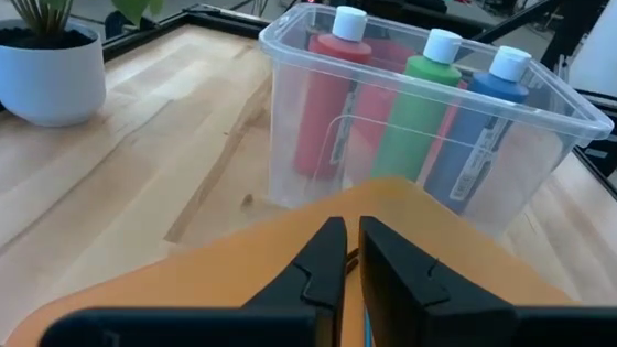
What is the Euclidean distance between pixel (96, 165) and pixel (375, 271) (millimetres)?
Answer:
about 331 mm
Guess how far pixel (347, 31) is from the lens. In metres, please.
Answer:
about 0.297 m
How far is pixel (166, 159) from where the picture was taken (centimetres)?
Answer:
about 36.2 cm
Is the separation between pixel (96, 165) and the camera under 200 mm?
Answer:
no
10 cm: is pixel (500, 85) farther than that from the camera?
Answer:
yes
